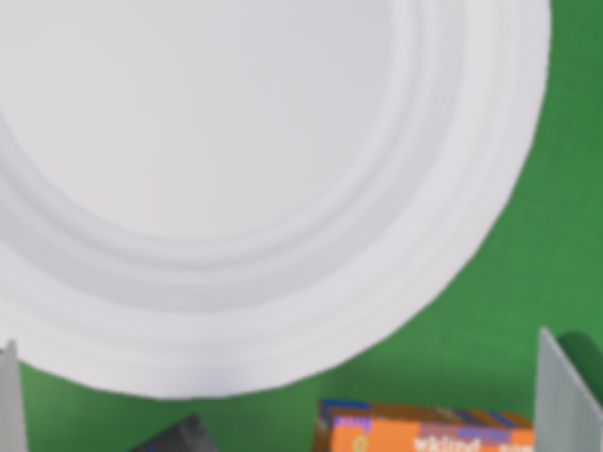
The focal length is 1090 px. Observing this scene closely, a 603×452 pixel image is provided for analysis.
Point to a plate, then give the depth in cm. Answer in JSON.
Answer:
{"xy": [177, 59], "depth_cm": 35.0}

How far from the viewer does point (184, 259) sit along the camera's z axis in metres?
0.357

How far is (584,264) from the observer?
0.402 metres

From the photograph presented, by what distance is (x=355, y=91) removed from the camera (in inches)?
14.44

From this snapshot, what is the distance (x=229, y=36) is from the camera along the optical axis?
0.353 metres

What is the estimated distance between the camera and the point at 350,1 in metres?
0.362

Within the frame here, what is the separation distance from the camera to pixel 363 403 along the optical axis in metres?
0.384
